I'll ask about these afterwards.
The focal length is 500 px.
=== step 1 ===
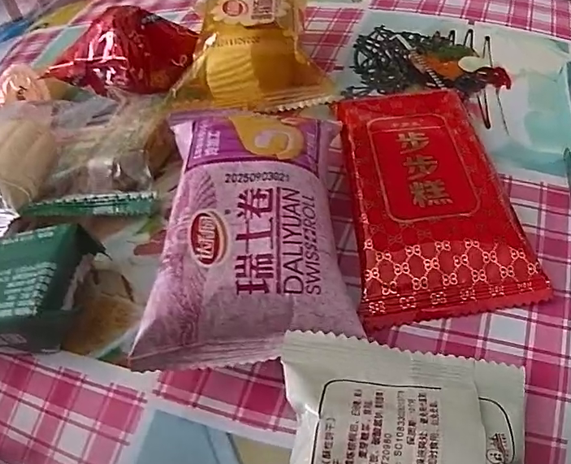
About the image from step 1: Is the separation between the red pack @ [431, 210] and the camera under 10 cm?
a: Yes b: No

b

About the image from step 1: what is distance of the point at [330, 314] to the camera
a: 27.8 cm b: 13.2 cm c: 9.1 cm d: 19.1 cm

b

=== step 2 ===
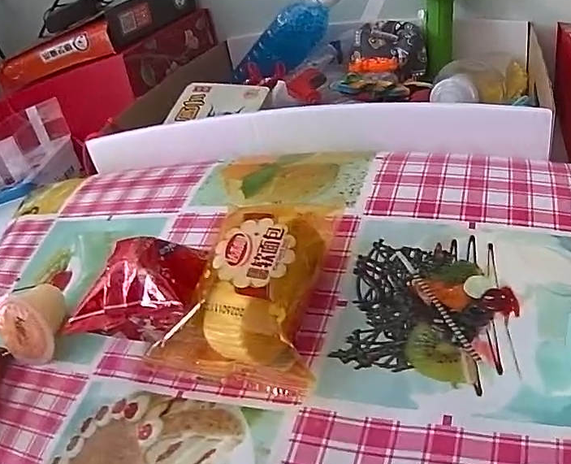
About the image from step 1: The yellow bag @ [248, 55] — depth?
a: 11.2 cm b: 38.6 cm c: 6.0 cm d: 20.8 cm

d

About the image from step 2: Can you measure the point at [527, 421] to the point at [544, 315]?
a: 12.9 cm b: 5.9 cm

b

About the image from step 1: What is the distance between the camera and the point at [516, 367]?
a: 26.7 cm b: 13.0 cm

b

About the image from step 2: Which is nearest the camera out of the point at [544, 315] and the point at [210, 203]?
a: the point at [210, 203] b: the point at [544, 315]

b

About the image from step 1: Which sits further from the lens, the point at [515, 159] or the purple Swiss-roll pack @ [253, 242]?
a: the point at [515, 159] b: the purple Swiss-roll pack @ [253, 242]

a

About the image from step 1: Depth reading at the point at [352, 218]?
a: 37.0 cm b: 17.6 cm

b

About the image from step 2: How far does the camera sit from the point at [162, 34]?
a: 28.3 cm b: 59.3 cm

b

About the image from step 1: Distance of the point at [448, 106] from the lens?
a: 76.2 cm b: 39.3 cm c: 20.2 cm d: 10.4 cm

c

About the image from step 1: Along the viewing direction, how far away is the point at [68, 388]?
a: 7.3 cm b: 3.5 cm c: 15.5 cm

c

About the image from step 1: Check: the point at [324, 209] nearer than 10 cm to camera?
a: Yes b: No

b

